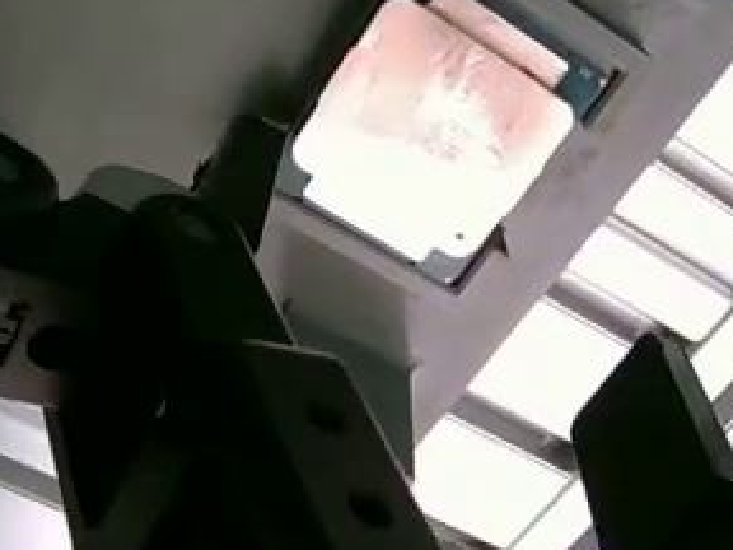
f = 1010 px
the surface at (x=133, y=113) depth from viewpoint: 205 mm
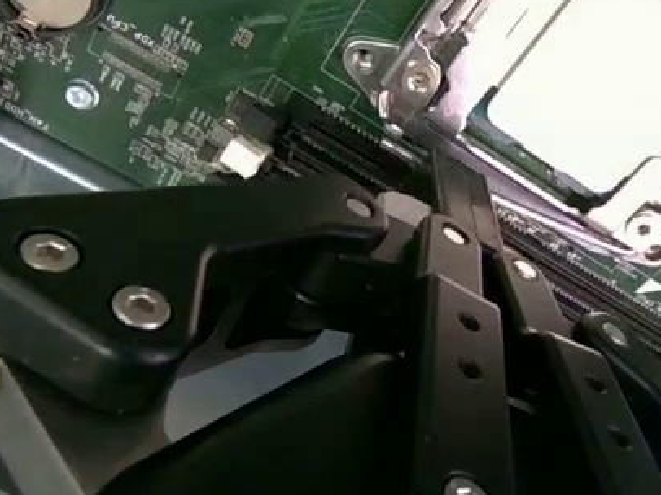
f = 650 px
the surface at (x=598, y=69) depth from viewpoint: 135 mm
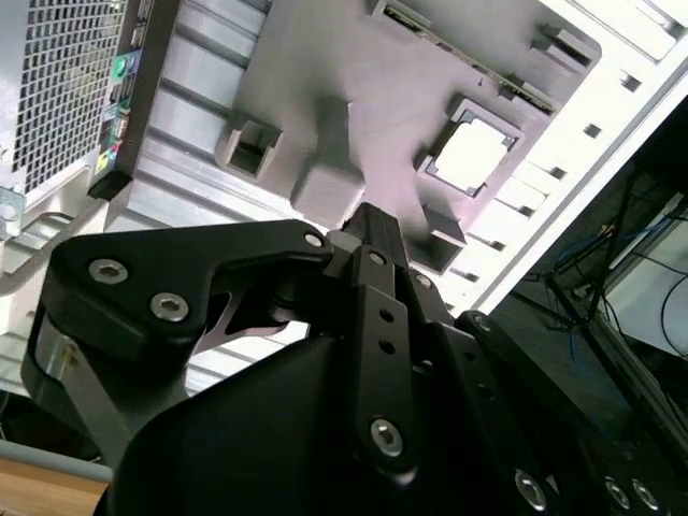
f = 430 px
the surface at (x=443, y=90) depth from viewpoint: 307 mm
